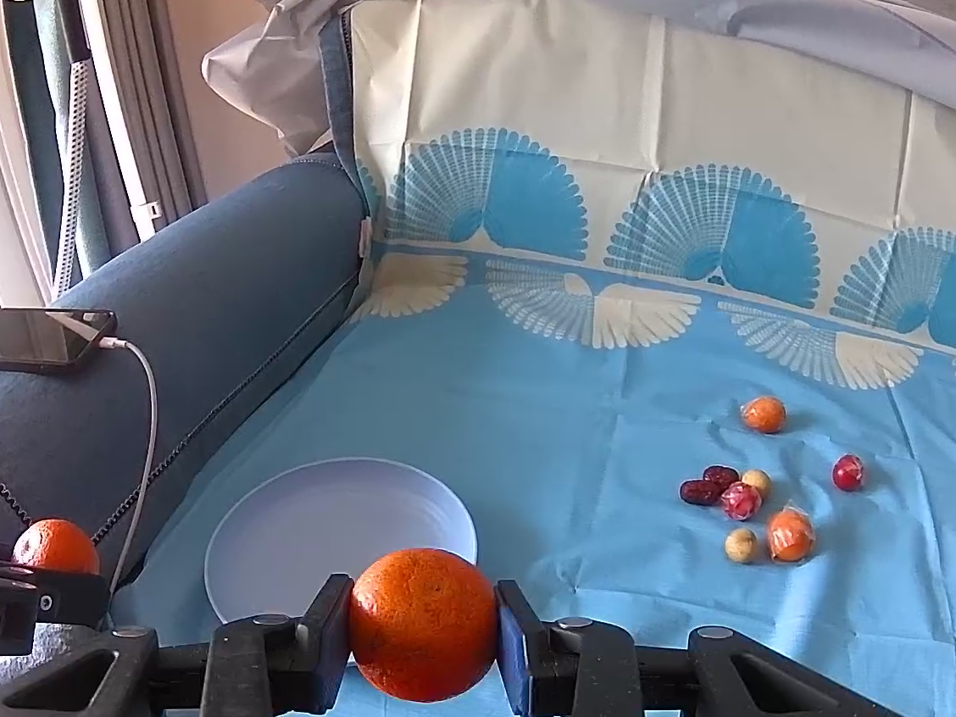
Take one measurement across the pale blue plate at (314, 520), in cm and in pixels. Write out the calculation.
Actual size: about 20.0 cm
Edges: (205, 569), (454, 494)
Size in the image = sqrt((454 - 205)^2 + (569 - 494)^2) = 260 px
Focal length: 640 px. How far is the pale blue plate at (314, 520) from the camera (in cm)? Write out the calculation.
Distance = focal length * actual size / size in the image = 640 * 20.0 / 260 = 49.2 cm
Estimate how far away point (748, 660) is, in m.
0.081
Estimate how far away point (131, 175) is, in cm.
87.0
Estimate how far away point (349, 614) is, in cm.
12.4
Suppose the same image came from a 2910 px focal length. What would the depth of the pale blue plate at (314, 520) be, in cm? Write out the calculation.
Distance = focal length * actual size / size in the image = 2910 * 20.0 / 260 = 223.8 cm
